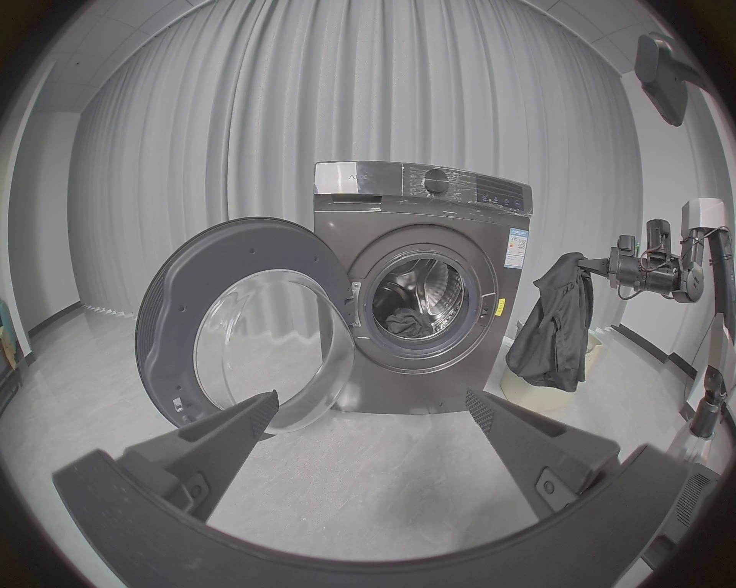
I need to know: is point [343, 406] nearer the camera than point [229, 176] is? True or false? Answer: true
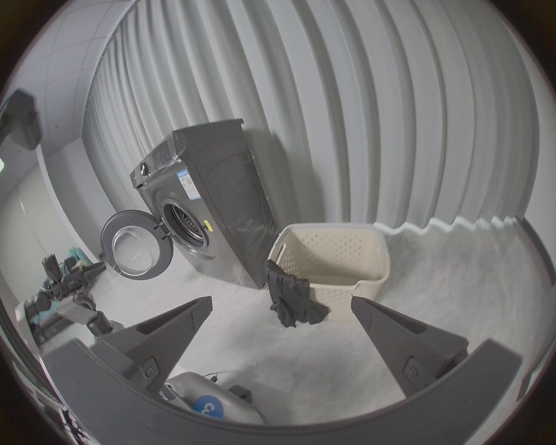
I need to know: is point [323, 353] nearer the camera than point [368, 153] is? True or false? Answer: true
